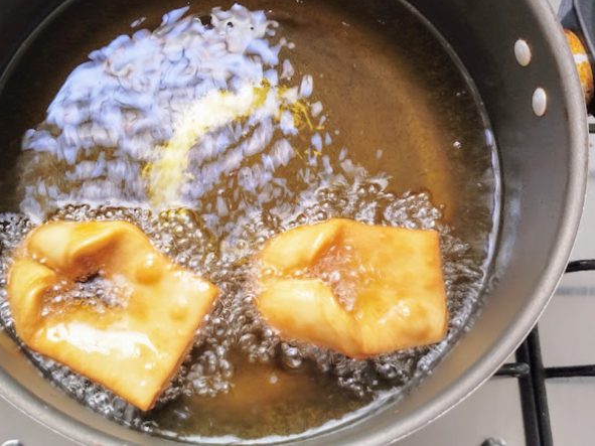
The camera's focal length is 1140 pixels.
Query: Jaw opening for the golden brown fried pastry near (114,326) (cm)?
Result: 8.0
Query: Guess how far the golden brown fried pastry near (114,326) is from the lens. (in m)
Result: 0.466
